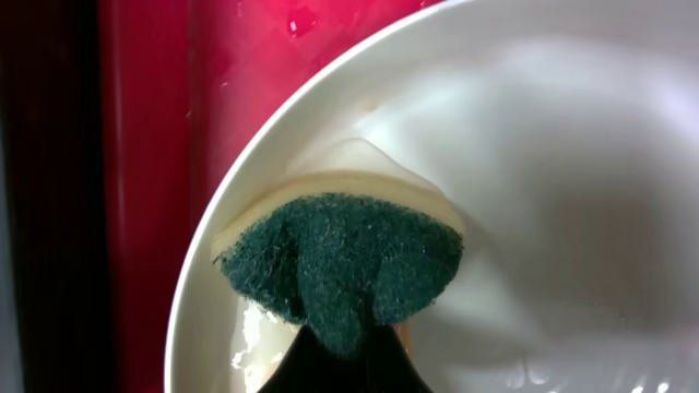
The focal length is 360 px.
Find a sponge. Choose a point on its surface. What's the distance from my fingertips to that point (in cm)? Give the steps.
Where the fingertips would meet: pixel (346, 322), depth ~ 9.5 cm
Sponge: pixel (341, 250), depth ~ 7.6 cm
Ahead = object depth - fingertip depth = 7.6 - 9.5 = -1.9 cm
Right of the fingertips ~ -0.1 cm
Down from the fingertips ~ -2.2 cm
Total distance = sqrt(ahead**2 + right**2 + down**2) = sqrt((-1.9)**2 + (-0.1)**2 + (-2.2)**2) = 2.9 cm
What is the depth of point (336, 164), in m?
0.090
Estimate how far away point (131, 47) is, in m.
0.082
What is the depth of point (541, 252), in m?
0.095
